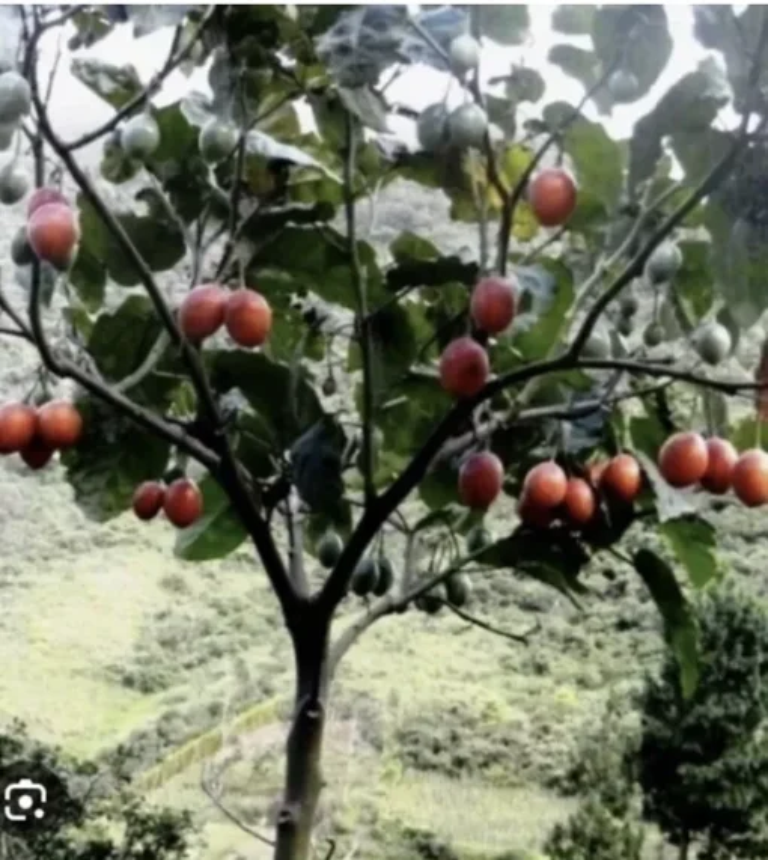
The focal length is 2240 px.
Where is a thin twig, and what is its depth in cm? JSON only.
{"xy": [149, 86], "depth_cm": 203.0}
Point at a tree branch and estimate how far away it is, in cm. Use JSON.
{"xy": [190, 356], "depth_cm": 216.3}
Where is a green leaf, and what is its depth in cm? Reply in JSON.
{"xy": [672, 616], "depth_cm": 252.9}
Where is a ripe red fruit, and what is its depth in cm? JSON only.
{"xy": [53, 234], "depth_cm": 199.5}
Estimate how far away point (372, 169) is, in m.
2.376
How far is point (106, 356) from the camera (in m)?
2.441
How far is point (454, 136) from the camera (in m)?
2.013
